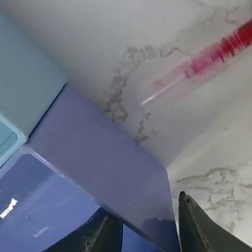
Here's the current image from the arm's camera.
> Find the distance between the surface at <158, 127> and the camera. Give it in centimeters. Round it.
18
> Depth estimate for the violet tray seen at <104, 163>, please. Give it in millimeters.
131
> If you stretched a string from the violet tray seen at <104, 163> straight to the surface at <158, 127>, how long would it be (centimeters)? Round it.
6
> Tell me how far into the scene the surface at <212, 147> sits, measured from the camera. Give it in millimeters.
182
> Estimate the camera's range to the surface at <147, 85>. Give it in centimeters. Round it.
17
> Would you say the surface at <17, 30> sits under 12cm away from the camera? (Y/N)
N.
